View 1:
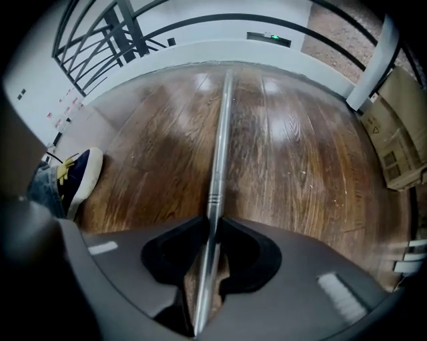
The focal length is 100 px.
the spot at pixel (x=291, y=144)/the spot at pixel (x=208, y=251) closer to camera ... The spot at pixel (x=208, y=251)
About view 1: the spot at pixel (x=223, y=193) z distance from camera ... 0.112 metres
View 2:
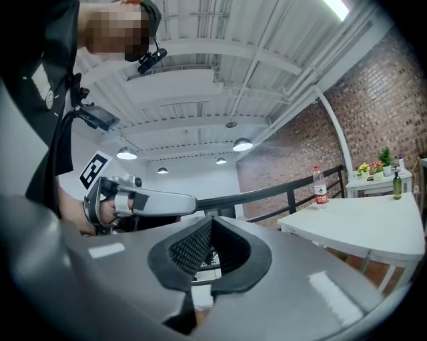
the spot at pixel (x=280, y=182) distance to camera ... 2.851 metres
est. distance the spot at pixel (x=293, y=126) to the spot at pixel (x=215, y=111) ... 2.132 metres
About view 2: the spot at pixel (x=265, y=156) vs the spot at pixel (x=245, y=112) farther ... The spot at pixel (x=265, y=156)
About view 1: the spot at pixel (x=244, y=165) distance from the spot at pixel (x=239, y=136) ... 0.048 metres
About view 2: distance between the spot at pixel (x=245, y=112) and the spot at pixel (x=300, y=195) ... 2.732 metres
